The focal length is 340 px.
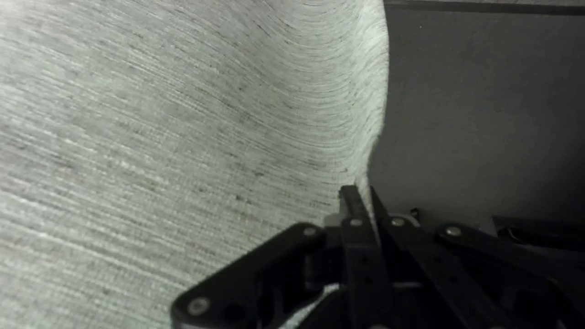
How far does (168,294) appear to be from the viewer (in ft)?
0.492

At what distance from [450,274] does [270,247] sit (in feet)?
0.178

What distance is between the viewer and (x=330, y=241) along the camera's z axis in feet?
0.407

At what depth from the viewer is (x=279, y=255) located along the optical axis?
0.350ft

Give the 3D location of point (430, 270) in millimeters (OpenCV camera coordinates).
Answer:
(38, 29, 93)

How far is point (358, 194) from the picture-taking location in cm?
15.5

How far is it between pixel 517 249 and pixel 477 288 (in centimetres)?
3.6

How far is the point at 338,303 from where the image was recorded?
8.9cm

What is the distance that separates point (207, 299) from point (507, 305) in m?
0.091

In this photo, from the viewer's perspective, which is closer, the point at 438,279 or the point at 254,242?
the point at 438,279

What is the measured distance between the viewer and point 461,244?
113mm

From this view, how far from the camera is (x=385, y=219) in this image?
0.131 metres

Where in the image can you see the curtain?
[205, 114]

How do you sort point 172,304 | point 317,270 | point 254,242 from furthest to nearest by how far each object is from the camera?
point 254,242 → point 317,270 → point 172,304

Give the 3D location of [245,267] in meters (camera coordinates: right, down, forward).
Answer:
(-0.015, 0.031, 0.101)

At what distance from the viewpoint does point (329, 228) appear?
132 mm

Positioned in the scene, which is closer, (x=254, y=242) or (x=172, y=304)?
(x=172, y=304)

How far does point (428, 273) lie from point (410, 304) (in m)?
0.010
